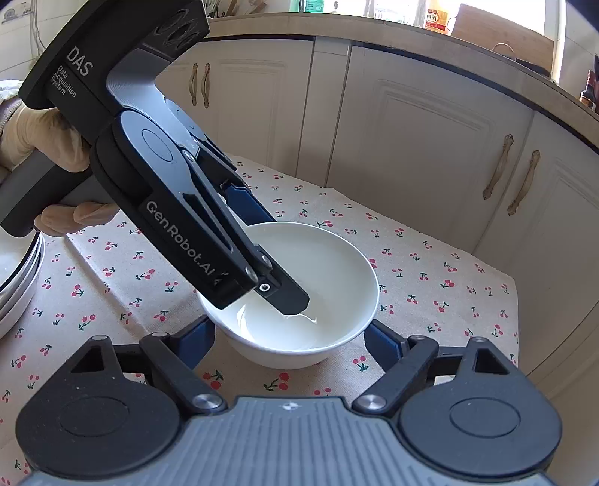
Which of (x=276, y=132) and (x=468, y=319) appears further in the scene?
(x=276, y=132)

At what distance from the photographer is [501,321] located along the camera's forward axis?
21.8 centimetres

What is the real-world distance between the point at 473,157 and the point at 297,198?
0.365m

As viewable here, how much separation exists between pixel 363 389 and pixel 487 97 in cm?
51.8

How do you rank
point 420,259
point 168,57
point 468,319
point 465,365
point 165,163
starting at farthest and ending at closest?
1. point 420,259
2. point 468,319
3. point 168,57
4. point 165,163
5. point 465,365

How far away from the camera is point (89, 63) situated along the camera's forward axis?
2.62 inches

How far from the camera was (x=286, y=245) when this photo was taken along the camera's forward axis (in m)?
0.196

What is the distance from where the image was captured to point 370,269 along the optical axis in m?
0.165

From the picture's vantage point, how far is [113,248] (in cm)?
24.7

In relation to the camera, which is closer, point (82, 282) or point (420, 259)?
point (82, 282)

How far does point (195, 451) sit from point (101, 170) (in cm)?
8.7

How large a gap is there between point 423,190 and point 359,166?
0.150m

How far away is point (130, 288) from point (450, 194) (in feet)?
1.843

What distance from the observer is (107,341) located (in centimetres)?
7.8

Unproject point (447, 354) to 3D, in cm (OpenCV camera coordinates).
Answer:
(5.7, 3.5, 8.4)

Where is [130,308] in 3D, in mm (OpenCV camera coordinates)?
(-126, 41, 193)

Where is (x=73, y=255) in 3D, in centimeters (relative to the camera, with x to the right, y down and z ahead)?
(-22.8, -0.1, 23.0)

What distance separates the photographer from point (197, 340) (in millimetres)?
112

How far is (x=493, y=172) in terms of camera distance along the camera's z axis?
0.411m

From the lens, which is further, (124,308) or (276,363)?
(124,308)

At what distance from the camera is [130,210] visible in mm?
79

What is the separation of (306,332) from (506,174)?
1.628 feet

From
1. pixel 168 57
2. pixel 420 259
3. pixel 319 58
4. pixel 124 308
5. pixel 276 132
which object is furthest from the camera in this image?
pixel 276 132
